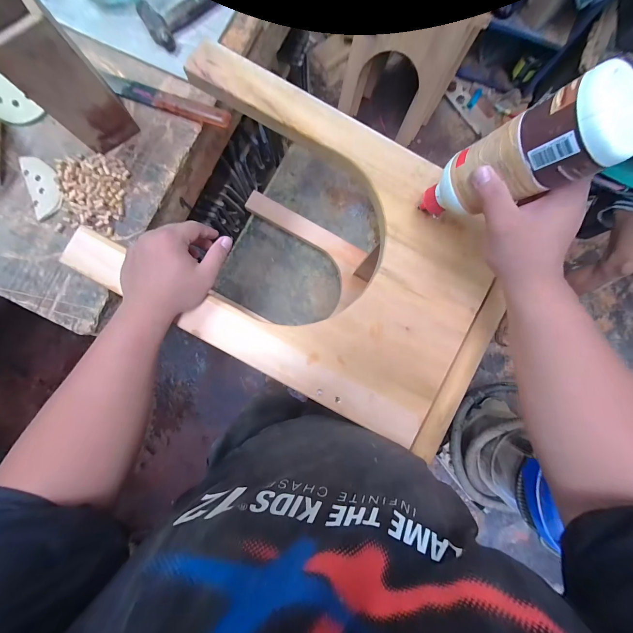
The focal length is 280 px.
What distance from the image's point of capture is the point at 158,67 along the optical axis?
520 millimetres

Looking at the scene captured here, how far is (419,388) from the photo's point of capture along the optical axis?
37.5 cm

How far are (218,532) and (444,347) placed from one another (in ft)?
1.073

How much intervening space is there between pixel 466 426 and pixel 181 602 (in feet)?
4.412

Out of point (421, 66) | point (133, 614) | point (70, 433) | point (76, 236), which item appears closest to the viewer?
point (133, 614)

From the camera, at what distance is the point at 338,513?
0.221 m

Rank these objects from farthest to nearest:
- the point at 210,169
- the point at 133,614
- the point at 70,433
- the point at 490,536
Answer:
the point at 490,536 → the point at 210,169 → the point at 70,433 → the point at 133,614

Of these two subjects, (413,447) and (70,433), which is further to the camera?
(413,447)

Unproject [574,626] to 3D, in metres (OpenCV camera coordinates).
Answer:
(0.151, 0.182, 0.162)

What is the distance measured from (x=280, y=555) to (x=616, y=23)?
177.1 centimetres

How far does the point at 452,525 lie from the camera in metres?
0.242

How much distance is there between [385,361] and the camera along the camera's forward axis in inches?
14.89

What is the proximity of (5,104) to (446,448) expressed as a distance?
1.601m

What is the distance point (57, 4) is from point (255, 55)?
0.369 m

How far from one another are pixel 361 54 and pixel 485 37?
0.699m

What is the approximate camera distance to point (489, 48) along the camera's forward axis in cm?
128.1

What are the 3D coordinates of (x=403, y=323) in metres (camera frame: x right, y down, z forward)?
(0.121, 0.009, 0.385)

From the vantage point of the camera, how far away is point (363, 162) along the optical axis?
395mm

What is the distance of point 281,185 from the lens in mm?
846

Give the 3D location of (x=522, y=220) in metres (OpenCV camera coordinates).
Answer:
(0.197, -0.091, 0.264)

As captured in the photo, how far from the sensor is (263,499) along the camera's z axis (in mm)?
217

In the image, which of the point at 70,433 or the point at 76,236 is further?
the point at 76,236
